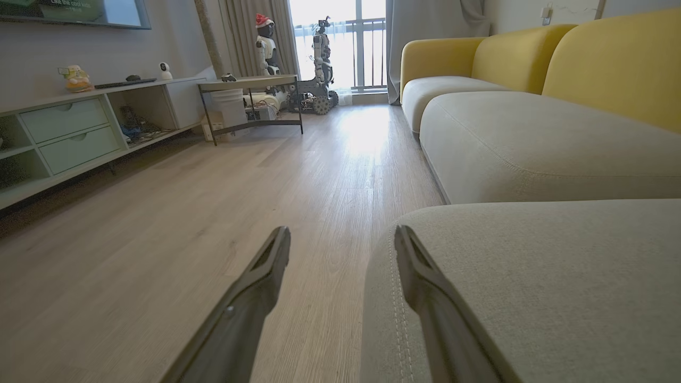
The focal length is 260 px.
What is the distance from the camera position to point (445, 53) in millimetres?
2373

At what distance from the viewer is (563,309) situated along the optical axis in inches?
8.24

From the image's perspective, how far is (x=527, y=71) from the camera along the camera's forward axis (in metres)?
1.388

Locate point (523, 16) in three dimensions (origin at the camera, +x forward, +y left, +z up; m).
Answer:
(2.003, -1.442, 1.361)

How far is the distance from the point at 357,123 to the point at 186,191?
1.622 meters

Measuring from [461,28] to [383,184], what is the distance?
258.9 cm

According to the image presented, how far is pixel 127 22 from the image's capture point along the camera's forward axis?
1.855m

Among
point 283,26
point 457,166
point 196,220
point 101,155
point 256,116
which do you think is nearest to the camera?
point 457,166

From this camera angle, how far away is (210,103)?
2.037 meters

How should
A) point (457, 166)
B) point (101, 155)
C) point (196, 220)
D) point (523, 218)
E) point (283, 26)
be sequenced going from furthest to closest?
point (283, 26) → point (101, 155) → point (196, 220) → point (457, 166) → point (523, 218)

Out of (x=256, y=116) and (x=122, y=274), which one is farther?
(x=256, y=116)

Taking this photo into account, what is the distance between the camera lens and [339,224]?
0.987m

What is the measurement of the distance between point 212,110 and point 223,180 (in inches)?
35.61

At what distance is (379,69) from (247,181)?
2.814 meters

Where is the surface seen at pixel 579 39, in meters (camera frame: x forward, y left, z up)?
(1.050, -0.994, 0.629)

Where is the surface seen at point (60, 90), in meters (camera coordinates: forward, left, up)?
(1.499, 1.649, 0.595)

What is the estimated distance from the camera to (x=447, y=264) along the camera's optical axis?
282 mm

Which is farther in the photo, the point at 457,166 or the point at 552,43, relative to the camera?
the point at 552,43

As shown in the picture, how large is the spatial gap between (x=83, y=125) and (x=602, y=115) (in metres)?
2.215

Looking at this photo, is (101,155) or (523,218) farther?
(101,155)

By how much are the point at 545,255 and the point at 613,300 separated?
66mm

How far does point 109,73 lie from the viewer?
1783mm

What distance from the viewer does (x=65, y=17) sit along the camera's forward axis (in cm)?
146.3
